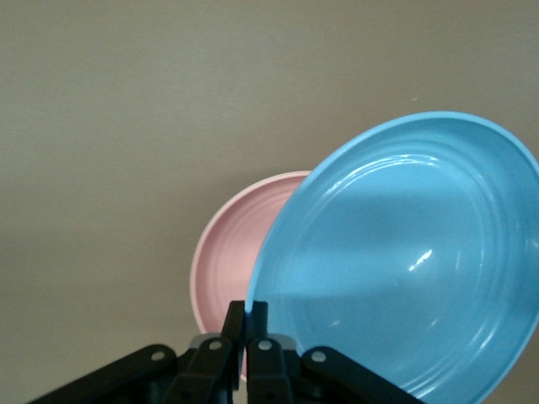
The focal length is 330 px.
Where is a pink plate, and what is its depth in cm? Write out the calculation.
Position in the image: (231, 240)
Opposite edges: (196, 321), (267, 179)
Apparent size = sqrt((267 - 196)^2 + (321 - 179)^2) = 159 px
Physical size: about 13.1 cm
Distance = focal length * physical size / apparent size = 330 * 13.1 / 159 = 27.2 cm
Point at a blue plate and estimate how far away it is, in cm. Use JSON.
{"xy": [397, 261], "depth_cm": 18.0}
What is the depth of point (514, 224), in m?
0.180
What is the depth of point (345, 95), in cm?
27.0
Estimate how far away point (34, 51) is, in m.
0.283
